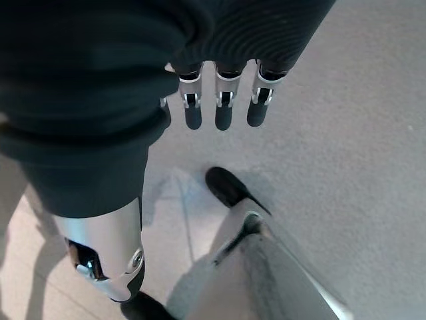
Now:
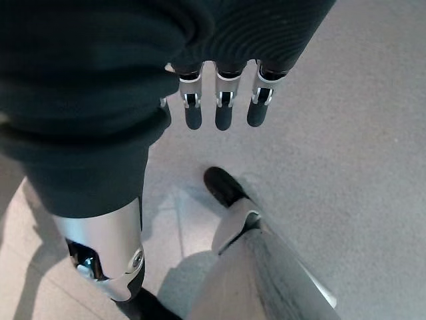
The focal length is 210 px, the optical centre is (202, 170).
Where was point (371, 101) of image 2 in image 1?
[382, 87]
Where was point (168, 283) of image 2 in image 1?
[174, 288]
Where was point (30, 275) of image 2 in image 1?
[37, 284]
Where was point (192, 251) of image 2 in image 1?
[199, 255]
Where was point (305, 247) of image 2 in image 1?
[317, 247]
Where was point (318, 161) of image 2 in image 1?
[326, 155]
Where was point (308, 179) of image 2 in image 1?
[316, 175]
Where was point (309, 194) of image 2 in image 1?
[318, 190]
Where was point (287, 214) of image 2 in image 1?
[295, 213]
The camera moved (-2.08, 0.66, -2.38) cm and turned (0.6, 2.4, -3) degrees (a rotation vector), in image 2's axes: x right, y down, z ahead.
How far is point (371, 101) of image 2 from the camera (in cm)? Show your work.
Same point in image 1: (382, 87)
Lens distortion: small
With the camera's turn undone = (382, 87) rotated by (-0.6, -2.4, 3) degrees = (370, 101)
Shift in x = 370 - 371 = -1 px, too small to triangulate
Estimated depth ≈ 53.0 cm
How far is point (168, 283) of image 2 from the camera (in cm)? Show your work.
Same point in image 1: (174, 288)
Lens distortion: small
With the camera's turn undone = (174, 288) rotated by (-0.6, -2.4, 3) degrees = (159, 290)
Shift in x = 159 - 168 = -9 px, too small to triangulate
Estimated depth ≈ 56.2 cm
